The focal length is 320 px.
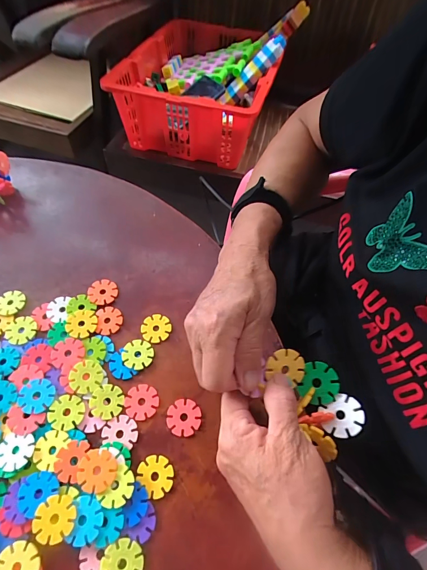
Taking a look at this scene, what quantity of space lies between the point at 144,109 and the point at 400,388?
0.70 metres

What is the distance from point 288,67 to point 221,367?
88.4 centimetres

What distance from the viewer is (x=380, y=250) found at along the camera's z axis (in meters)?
0.23

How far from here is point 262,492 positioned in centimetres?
19.1

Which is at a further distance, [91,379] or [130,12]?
[130,12]

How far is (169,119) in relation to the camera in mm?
701

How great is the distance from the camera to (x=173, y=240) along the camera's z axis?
1.322 feet

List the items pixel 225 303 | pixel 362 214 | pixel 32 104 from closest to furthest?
pixel 225 303 < pixel 362 214 < pixel 32 104

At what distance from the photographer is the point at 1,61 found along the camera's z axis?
1.01 meters

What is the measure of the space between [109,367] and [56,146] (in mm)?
766

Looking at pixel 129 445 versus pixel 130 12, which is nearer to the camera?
pixel 129 445

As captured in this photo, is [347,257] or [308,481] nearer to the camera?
[308,481]

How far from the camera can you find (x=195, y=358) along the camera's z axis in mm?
241

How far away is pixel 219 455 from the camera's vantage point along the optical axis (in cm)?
22.0

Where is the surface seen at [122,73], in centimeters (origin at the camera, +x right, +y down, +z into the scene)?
(-20.1, -46.7, 70.9)

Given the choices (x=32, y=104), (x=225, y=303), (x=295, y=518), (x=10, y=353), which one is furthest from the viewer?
(x=32, y=104)

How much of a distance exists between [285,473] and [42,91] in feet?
3.63

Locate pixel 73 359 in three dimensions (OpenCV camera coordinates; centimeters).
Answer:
(-13.9, 7.5, 32.0)

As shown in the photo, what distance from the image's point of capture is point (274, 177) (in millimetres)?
312

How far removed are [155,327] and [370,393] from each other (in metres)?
0.21

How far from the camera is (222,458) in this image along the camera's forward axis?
0.22 meters

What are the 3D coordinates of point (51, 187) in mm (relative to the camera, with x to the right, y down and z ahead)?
(-224, -135, 445)

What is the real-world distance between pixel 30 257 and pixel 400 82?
40.4cm
